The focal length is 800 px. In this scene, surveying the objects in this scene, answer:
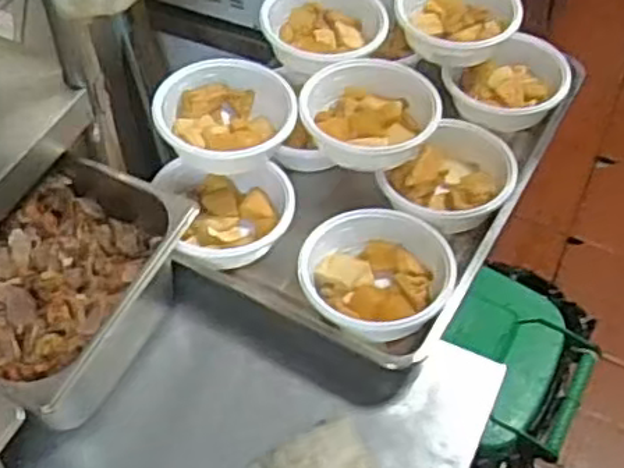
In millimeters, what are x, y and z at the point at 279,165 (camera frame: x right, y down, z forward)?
(-41, -87, 1010)

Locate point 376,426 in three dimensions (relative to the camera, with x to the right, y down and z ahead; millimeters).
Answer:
(67, 199, 831)

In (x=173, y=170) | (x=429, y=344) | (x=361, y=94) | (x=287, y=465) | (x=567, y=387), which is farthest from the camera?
(x=567, y=387)

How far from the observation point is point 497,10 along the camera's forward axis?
3.769 ft

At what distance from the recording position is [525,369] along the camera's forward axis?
1.282 m

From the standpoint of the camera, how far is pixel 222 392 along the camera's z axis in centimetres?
89.0

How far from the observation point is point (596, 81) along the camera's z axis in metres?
2.314

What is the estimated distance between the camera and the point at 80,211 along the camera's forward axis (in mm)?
877

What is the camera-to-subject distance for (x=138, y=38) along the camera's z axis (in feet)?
4.339

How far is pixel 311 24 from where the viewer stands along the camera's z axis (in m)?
1.148

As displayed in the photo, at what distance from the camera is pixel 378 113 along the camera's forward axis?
1.030 m

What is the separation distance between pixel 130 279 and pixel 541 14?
1.509 m

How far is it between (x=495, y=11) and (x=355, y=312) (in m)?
0.520

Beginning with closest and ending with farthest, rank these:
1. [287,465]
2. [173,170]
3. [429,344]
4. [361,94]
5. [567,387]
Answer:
[287,465]
[429,344]
[173,170]
[361,94]
[567,387]

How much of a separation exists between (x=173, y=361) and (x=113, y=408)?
0.082 meters

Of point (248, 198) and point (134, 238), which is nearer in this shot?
point (134, 238)

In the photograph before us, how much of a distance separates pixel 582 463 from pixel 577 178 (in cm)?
88.3

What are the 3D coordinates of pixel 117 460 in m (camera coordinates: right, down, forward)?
(-0.209, 0.243, 0.862)

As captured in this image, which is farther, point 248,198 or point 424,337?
point 248,198

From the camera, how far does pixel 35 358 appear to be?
2.431 feet

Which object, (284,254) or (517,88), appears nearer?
(284,254)

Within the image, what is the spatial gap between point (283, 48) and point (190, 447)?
0.545m

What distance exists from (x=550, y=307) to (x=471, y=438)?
55.5 cm
